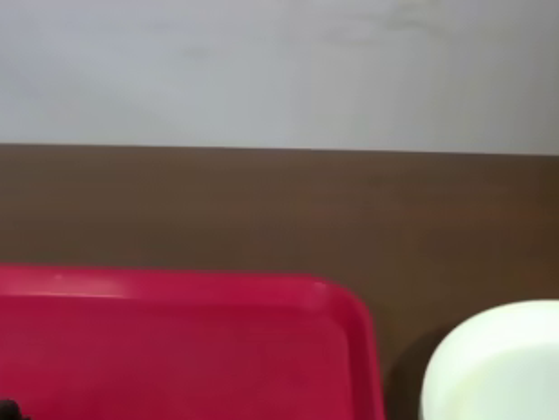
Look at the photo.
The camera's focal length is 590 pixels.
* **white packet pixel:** No white packet in this image.
* **est. distance the tray located at column 58, row 382 to the spot at pixel column 169, row 252:** 14 cm.
